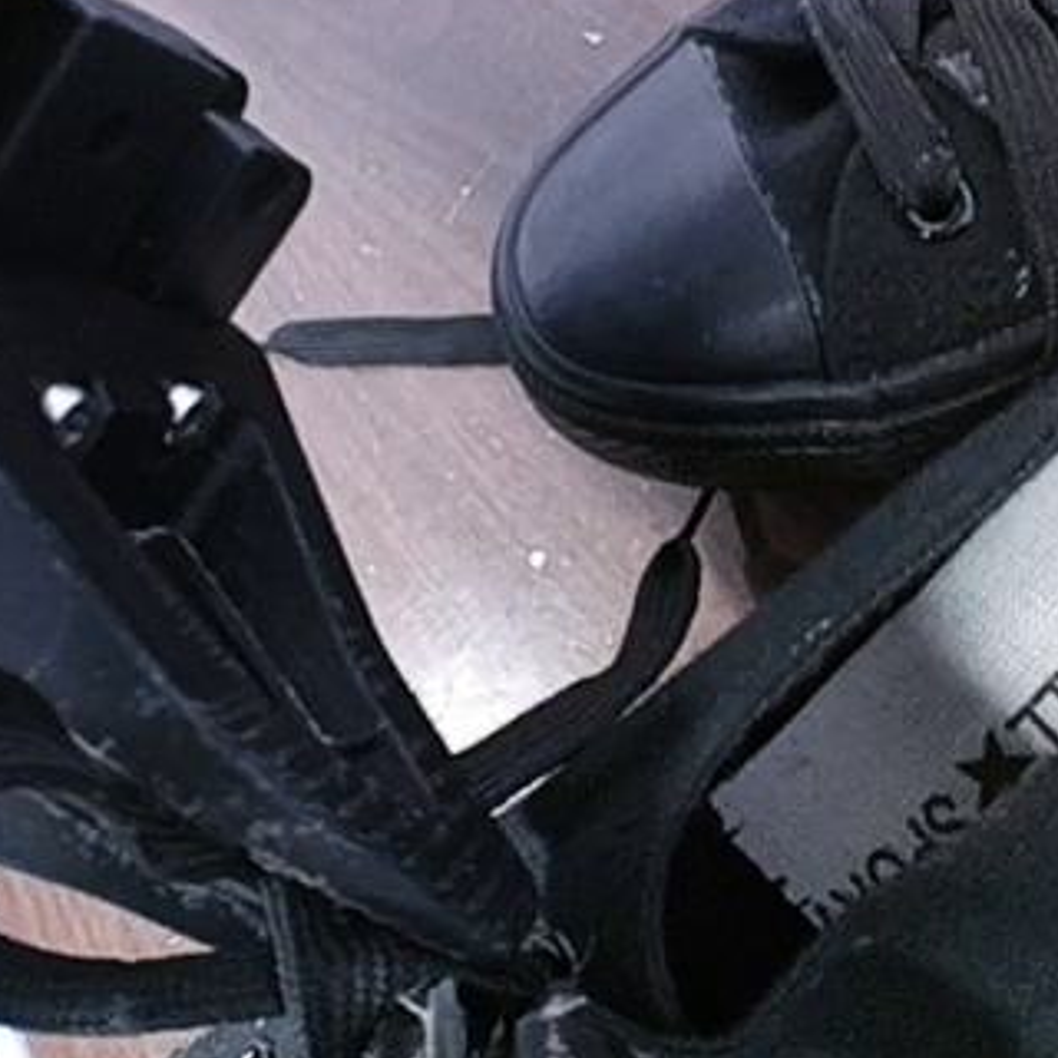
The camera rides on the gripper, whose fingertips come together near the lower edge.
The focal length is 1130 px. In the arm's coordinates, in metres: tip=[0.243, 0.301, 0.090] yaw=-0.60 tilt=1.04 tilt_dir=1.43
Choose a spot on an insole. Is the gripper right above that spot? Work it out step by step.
Insole: pixel (970, 689)
Spot straight below the gripper: (487, 1026)
Gap right in the image ≈ 0.034 m
Gap up in the image ≈ 0.035 m
Image right, in the arm's axes = (cos(yaw), sin(yaw)) = (cos(-0.60), sin(-0.60)) = (0.825, -0.565)
Image up, in the arm's axes = (-sin(yaw), cos(yaw)) = (0.565, 0.825)
Move = gap right × image right + gap up × image up = 0.034 × (0.825, -0.565) + 0.035 × (0.565, 0.825) = (0.048, 0.010) m
Goal = tip + move = (0.243, 0.301) + (0.048, 0.010) = (0.291, 0.311) m
Distance to move = √(0.048² + 0.010²) = 0.049 m
Lined up (within 0.02 m)? 0.049 ≥ 0.02, so no
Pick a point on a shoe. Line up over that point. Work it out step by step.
Shoe: pixel (884, 183)
Spot straight below the gripper: (487, 1026)
Gap right in the image ≈ 0.042 m
Gap up in the image ≈ 0.092 m
Image right, in the arm's axes = (cos(yaw), sin(yaw)) = (cos(-0.60), sin(-0.60)) = (0.825, -0.565)
Image up, in the arm's axes = (-sin(yaw), cos(yaw)) = (0.565, 0.825)
Move = gap right × image right + gap up × image up = 0.042 × (0.825, -0.565) + 0.092 × (0.565, 0.825) = (0.087, 0.052) m
Goal = tip + move = (0.243, 0.301) + (0.087, 0.052) = (0.330, 0.353) m
Distance to move = √(0.087² + 0.052²) = 0.101 m
Already lined up (within 0.02 m)? 0.101 ≥ 0.02, so no
